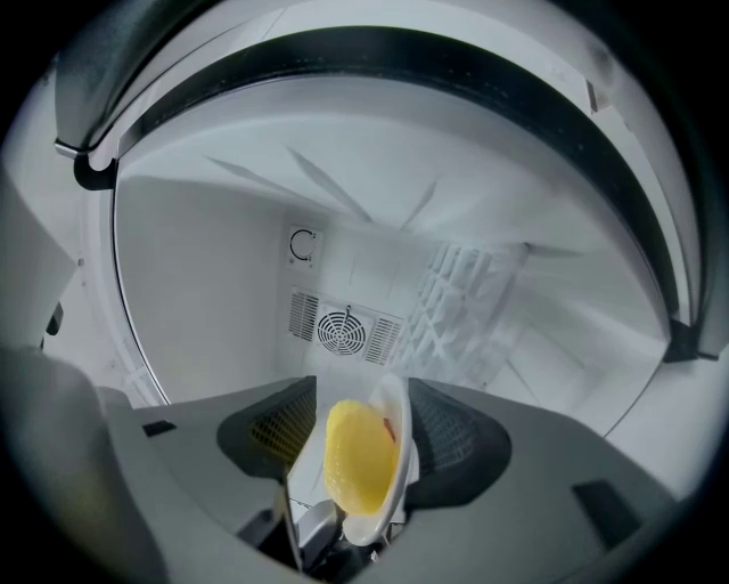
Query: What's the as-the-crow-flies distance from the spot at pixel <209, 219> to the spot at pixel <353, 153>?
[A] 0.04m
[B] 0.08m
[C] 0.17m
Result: [C]
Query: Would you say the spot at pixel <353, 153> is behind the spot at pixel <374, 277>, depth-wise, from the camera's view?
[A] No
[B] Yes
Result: [A]
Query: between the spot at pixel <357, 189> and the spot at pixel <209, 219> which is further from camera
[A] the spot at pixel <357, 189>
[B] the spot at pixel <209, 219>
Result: [B]
